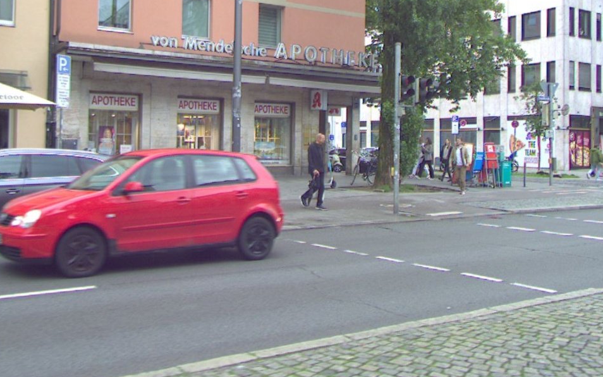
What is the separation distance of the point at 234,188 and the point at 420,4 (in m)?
13.3

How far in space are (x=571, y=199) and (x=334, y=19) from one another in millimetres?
11965

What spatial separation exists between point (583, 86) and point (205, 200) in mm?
40861

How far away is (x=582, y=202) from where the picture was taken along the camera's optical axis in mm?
18028

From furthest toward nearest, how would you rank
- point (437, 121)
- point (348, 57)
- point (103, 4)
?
1. point (437, 121)
2. point (348, 57)
3. point (103, 4)

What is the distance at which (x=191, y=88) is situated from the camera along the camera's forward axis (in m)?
22.4

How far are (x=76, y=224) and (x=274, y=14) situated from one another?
19.2m

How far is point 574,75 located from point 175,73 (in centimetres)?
3029

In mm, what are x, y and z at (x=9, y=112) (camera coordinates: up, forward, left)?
(2308, 19096, 9516)

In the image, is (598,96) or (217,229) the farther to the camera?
(598,96)

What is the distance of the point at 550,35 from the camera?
137 ft

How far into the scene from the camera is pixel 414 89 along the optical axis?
15.3m

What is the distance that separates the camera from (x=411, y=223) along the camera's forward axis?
500 inches

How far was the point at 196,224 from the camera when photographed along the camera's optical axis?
26.0ft

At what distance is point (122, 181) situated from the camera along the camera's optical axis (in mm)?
7548

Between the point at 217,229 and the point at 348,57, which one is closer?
the point at 217,229

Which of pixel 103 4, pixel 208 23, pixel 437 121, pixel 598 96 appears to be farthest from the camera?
pixel 437 121

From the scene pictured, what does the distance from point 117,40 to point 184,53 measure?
2.47 m

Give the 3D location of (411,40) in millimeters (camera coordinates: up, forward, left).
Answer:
(4737, 21015, -3588)

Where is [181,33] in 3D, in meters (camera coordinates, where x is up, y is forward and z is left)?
(5.36, 21.86, 4.38)

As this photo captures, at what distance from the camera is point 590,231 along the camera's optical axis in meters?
12.0

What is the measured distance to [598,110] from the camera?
44.2 metres

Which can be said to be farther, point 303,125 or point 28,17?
point 303,125
